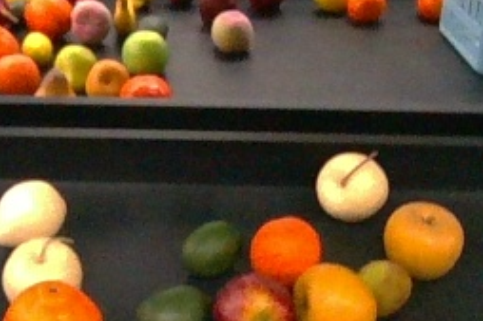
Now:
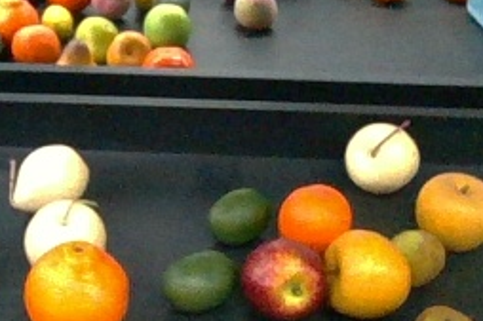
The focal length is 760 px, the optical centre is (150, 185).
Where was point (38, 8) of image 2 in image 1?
[19, 35]
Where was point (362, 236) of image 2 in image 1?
[329, 269]
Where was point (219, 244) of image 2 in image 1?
[193, 277]
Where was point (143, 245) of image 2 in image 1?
[118, 280]
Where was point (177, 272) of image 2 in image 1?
[151, 307]
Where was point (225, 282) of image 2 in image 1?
[197, 316]
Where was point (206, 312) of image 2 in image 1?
out of view
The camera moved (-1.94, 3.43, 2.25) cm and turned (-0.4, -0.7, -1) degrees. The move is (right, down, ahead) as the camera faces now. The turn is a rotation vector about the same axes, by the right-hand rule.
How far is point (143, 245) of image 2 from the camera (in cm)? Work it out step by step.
Same point in image 1: (118, 280)
Lens distortion: small
With the camera's turn undone = (118, 280) rotated by (0.4, 0.7, 1) degrees = (126, 274)
Disparity in y = 274 - 245 = 29 px
Pixels from centre = 274 - 185 = 89 px
Depth = (focal length * move down - pixels from centre * move ahead) / disparity = (760 * 3.43 - 89 * 2.25) / 29 = (2606.8 - 200.25) / 29 = 2406.55 / 29 = 83.0 cm
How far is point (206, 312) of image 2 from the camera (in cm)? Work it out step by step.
Same point in image 1: out of view, so can't triangulate
Depth by eye ~ 74.7 cm
